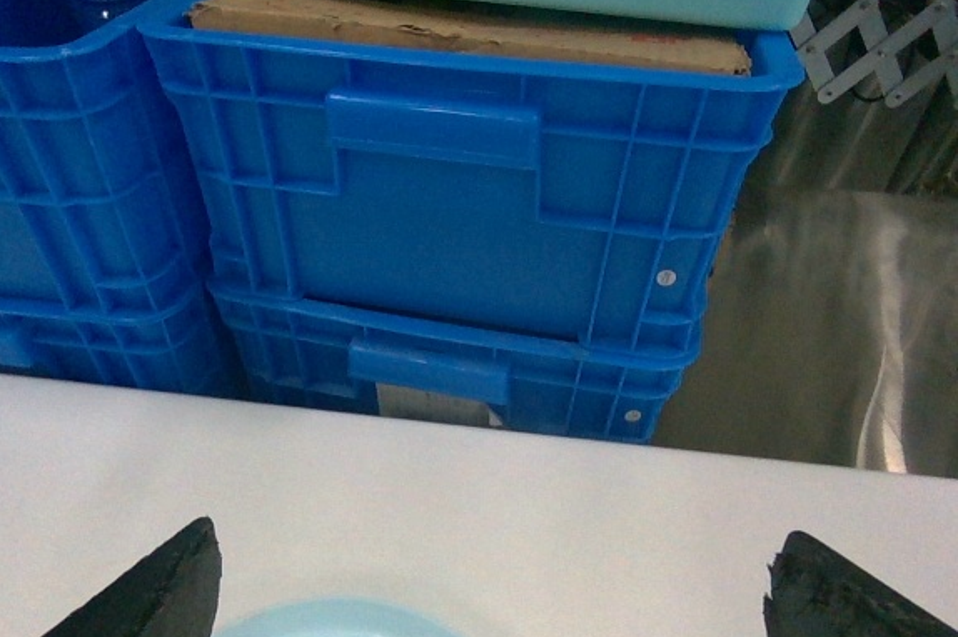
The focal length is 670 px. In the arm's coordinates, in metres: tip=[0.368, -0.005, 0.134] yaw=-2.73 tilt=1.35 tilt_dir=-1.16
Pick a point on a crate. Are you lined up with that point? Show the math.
Crate: pixel (544, 199)
Where the gripper would land, going straight down: below the picture
Error right in the picture ≈ 0.044 m
Error up in the picture ≈ 0.262 m
Picture right, in the arm's axes = (cos(yaw), sin(yaw)) = (cos(-2.73), sin(-2.73)) = (-0.916, -0.400)
Picture up, in the arm's axes = (-sin(yaw), cos(yaw)) = (0.400, -0.916)
Move = error right · picture right + error up · picture up = 0.044 · (-0.916, -0.400) + 0.262 · (0.400, -0.916) = (0.064, -0.258) m
Target = tip + move = (0.368, -0.005) + (0.064, -0.258) = (0.432, -0.263) m
Distance to move = √(0.064² + (-0.258)²) = 0.266 m
Lined up (within 0.02 m)? 0.266 ≥ 0.02, so no
